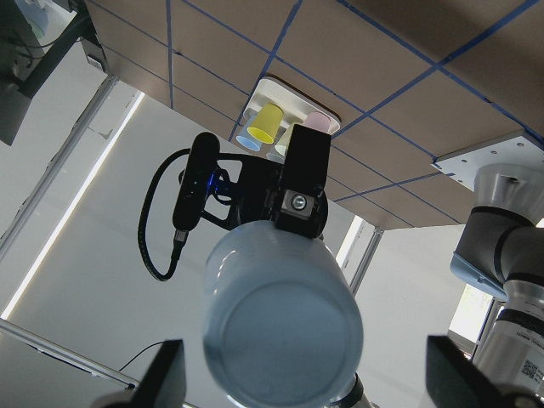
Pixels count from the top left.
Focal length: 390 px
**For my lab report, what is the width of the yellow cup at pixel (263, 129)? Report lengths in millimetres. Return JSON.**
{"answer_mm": 64}

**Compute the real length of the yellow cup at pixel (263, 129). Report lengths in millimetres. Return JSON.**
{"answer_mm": 100}

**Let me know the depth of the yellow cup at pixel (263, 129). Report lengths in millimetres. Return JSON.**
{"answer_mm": 1018}

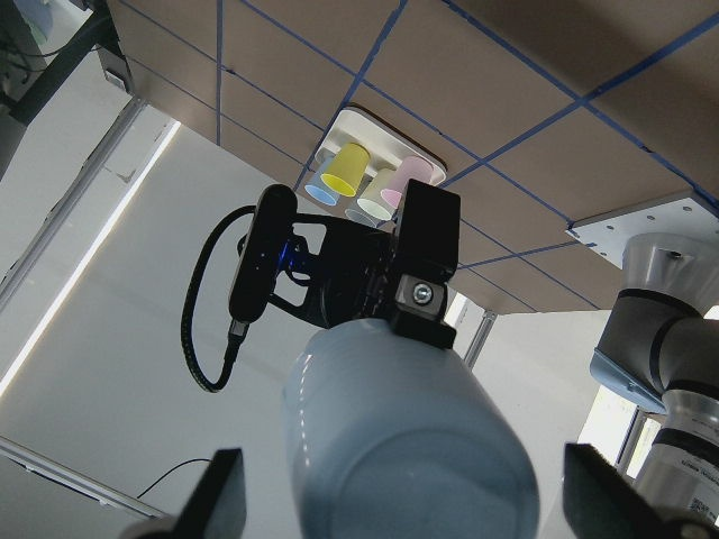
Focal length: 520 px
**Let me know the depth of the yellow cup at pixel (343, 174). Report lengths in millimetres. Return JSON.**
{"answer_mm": 1003}

